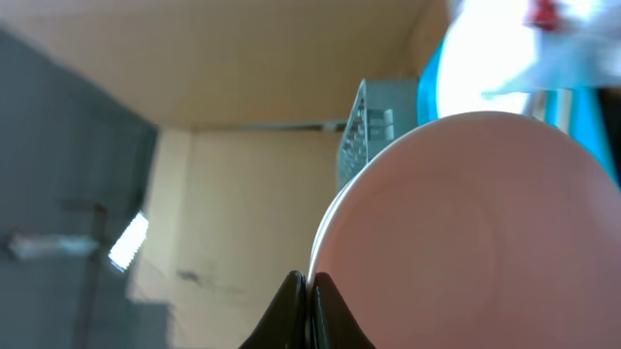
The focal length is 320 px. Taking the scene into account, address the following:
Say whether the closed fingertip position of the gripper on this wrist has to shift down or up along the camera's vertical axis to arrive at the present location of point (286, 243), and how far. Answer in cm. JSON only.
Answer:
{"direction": "down", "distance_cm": 23.8}

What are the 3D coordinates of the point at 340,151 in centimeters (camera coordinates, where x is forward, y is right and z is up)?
(102.3, 10.4, 6.8)

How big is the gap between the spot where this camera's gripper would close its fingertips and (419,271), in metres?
0.06

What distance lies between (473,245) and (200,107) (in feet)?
3.05

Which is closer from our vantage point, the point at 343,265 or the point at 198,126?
the point at 343,265

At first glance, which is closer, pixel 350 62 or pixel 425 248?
pixel 425 248

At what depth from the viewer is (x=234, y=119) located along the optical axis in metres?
1.05

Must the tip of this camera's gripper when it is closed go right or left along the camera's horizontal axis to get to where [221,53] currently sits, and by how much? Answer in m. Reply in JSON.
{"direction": "left", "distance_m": 0.187}

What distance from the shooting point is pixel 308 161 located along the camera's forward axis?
4.171 ft

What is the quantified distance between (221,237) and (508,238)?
1199 millimetres

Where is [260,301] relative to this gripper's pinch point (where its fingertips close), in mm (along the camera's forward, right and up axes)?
(1071, -176, -445)

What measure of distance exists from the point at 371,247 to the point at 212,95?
83.5 cm

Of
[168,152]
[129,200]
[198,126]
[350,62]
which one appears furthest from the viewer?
[129,200]

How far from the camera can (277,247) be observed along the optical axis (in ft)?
3.97

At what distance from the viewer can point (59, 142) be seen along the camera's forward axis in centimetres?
230.2

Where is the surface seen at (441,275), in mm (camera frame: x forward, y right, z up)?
(127, 54, -42)

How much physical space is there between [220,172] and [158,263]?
0.43m

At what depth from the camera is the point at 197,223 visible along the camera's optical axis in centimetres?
124.8

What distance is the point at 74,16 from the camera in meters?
0.55

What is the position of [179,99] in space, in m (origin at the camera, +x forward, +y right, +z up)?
(0.882, -0.362, 0.206)

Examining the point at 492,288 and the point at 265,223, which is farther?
the point at 265,223

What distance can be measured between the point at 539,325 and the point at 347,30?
0.60 meters

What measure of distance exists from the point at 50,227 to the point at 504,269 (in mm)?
2944

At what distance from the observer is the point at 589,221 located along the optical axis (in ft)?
0.37

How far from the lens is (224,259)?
120.6 centimetres

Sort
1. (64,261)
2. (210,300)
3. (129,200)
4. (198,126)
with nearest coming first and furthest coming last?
(198,126) < (210,300) < (64,261) < (129,200)

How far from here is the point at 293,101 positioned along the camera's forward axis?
3.023 ft
